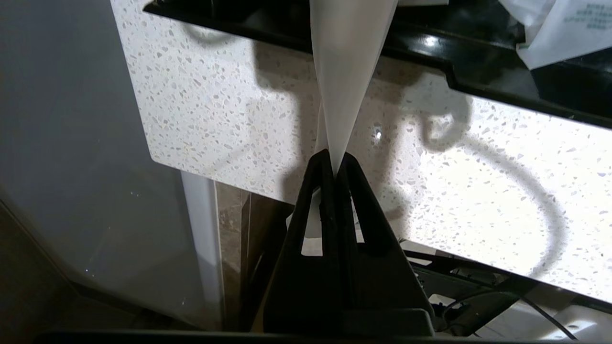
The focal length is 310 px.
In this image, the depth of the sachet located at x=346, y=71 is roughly 4 inches.
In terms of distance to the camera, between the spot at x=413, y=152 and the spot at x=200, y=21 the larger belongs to the spot at x=413, y=152.
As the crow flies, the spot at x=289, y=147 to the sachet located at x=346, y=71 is 5 inches.
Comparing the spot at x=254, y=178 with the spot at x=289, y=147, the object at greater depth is the spot at x=254, y=178.
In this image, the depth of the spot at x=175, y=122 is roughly 9 inches.
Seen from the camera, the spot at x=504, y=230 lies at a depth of 9 inches.
